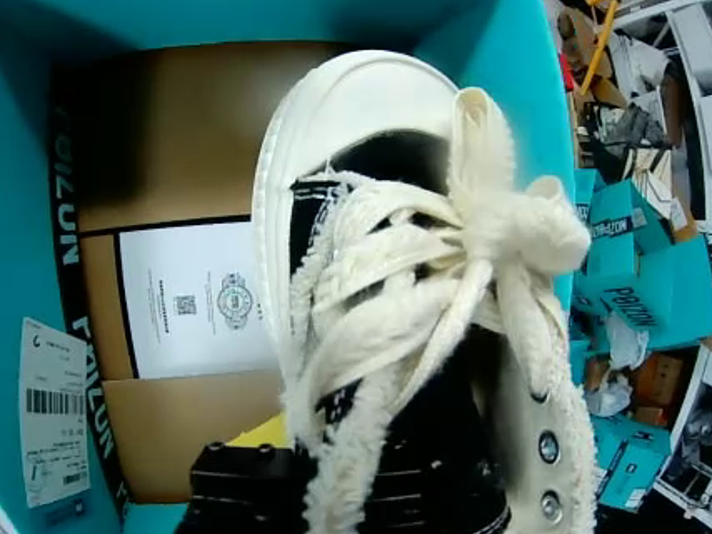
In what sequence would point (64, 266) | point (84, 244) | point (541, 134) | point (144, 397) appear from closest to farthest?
point (541, 134) → point (64, 266) → point (84, 244) → point (144, 397)

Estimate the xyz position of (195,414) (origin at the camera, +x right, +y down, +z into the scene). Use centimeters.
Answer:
(-12.4, 11.7, 23.8)

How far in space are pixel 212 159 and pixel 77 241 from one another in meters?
0.12

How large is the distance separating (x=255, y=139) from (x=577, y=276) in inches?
41.93

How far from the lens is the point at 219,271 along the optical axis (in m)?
0.24

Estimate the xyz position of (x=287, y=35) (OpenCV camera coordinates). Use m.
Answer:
(-0.044, -0.171, 0.215)

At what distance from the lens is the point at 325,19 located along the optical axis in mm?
196

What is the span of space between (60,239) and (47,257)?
2.0 cm

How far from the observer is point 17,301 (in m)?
0.12

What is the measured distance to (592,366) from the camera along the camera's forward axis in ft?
3.87

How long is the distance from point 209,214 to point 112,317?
10.8 cm

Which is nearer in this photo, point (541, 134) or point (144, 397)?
point (541, 134)

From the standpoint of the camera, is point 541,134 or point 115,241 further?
point 115,241

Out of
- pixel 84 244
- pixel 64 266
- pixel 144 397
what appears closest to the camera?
pixel 64 266

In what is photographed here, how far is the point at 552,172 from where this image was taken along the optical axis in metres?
0.14

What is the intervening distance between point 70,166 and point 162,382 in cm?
18.0

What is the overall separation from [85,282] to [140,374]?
83mm

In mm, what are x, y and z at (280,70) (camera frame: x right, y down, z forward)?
(-51, -146, 227)

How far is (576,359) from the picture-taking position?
3.766ft

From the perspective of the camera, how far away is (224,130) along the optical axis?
223mm

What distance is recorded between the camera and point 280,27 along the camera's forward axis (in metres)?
0.20

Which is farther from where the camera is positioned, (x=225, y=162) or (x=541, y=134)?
(x=225, y=162)

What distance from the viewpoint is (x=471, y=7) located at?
0.539 feet
